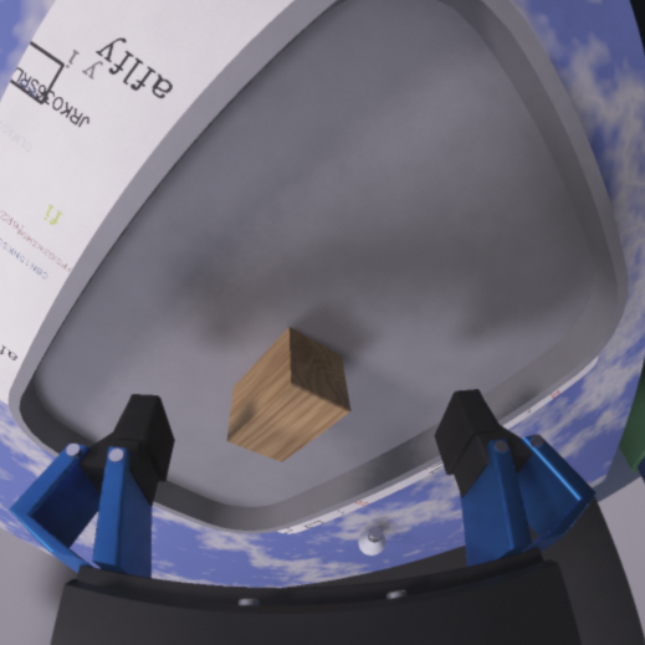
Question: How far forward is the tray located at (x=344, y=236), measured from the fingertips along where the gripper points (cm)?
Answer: In the gripper's forward direction, the gap from the tips to the tray located at (x=344, y=236) measures 4.1 cm.

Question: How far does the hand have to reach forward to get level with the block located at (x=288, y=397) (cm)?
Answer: In the gripper's forward direction, the gap from the tips to the block located at (x=288, y=397) measures 0.9 cm.

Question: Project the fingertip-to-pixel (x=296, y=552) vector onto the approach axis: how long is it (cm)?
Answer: The gripper's remaining advance to be level with pixel (x=296, y=552) is 5.0 cm.

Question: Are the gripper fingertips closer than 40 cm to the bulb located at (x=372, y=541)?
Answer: Yes

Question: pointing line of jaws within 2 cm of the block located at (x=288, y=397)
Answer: Yes

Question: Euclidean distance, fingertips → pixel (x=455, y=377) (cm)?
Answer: The Euclidean distance from the gripper fingertips to pixel (x=455, y=377) is 9.2 cm.

